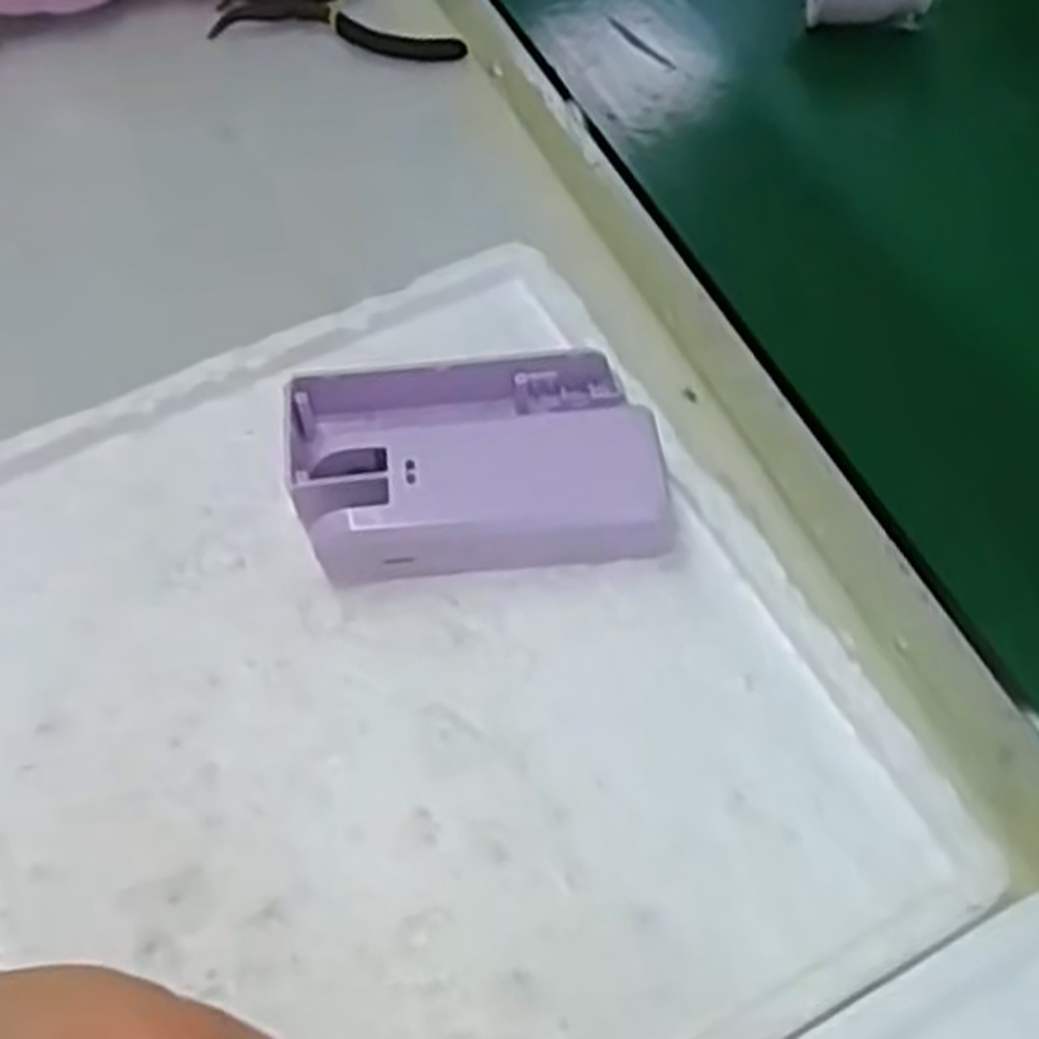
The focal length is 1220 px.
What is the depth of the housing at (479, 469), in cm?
38.9
